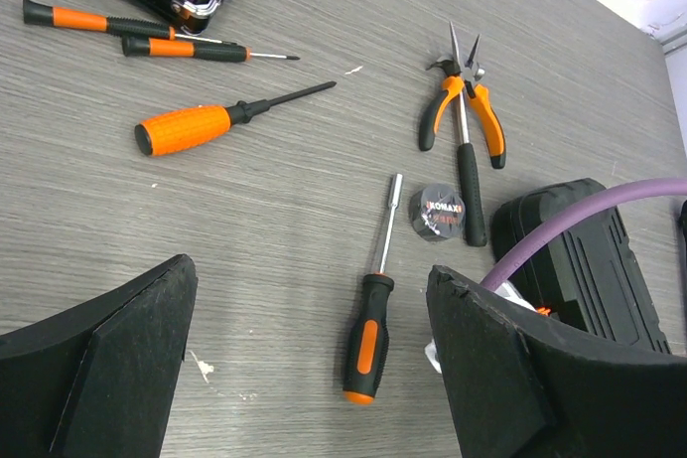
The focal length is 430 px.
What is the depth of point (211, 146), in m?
0.320
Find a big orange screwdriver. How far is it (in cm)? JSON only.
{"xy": [172, 132], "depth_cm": 28.3}
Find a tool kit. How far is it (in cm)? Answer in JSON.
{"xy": [578, 279], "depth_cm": 38.6}
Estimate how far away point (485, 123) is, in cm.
46.5
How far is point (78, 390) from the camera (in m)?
0.076
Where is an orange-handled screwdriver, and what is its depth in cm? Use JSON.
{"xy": [367, 336], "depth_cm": 31.5}
